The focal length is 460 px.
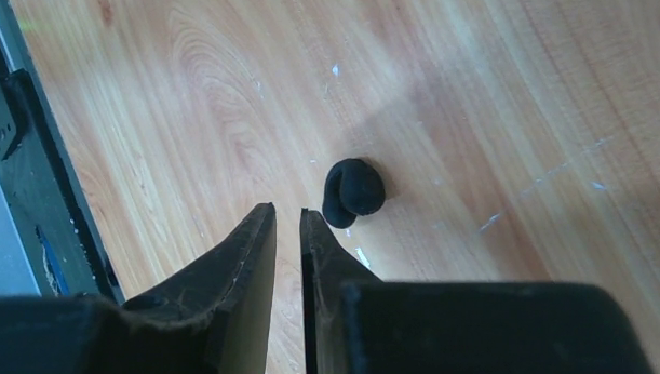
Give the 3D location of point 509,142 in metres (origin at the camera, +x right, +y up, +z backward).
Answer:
(0.051, 0.013, -0.134)

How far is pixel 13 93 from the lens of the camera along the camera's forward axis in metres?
0.353

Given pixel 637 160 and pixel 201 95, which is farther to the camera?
pixel 201 95

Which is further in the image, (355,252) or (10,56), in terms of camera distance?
(10,56)

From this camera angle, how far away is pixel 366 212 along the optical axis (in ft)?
0.534

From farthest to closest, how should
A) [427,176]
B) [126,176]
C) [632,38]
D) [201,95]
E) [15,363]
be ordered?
1. [126,176]
2. [201,95]
3. [427,176]
4. [632,38]
5. [15,363]

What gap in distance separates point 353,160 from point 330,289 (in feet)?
0.294

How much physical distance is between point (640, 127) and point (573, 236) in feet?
0.109

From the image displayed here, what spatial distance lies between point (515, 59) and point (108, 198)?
26.3 cm

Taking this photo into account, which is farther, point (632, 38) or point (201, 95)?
point (201, 95)

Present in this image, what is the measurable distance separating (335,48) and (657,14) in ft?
0.301

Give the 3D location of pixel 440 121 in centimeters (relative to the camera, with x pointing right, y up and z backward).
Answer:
(3.4, 2.0, -14.5)

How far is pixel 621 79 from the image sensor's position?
11.4 cm

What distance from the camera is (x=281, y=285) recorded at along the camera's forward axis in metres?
0.211

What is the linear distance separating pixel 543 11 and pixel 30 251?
44.8cm

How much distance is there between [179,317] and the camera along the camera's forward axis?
63 mm

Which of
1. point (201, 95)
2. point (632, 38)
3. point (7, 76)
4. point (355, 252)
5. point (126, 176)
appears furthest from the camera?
point (7, 76)

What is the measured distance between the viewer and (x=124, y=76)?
0.251 m

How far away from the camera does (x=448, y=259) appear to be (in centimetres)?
15.6

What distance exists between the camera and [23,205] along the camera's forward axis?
1.281 feet

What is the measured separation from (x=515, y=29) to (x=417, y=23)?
0.029m

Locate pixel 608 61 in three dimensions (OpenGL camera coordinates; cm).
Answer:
(6.8, 3.1, -11.5)

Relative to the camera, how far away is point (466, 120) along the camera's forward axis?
0.140m
